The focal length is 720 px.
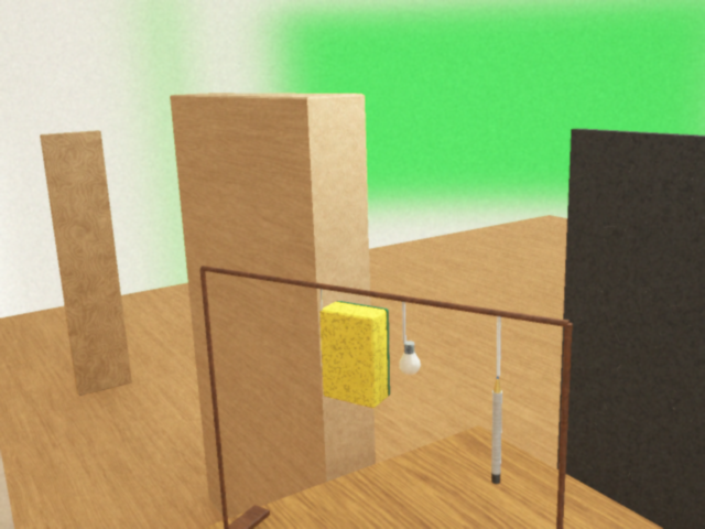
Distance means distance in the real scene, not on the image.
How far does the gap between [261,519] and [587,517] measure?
1.600 ft

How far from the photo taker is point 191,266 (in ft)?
7.063

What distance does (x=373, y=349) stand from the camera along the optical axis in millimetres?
831

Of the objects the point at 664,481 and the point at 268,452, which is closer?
the point at 664,481

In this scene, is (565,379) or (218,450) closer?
(565,379)

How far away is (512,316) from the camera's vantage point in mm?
722

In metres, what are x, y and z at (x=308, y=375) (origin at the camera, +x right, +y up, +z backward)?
(-0.096, -0.244, -1.598)

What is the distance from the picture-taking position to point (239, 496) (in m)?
2.130

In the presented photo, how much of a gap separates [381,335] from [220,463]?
1.124 feet

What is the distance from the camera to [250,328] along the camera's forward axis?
1.841m

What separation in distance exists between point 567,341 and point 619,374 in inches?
29.05

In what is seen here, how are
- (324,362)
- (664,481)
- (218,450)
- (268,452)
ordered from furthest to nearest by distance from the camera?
(268,452) > (664,481) > (218,450) > (324,362)

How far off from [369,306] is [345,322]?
0.127 ft

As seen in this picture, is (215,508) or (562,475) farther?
(215,508)

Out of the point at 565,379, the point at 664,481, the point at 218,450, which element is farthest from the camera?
the point at 664,481

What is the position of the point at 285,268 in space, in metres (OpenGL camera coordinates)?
(-0.148, -0.009, -1.607)

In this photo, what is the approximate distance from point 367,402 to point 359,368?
1.67 inches

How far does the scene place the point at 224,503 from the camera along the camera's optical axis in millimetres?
1035

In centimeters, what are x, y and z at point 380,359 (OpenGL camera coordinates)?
(3.3, -11.1, -84.8)

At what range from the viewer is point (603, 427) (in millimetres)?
1416

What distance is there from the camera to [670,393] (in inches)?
50.13

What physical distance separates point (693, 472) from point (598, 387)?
22.4cm

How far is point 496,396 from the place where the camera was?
0.751 meters
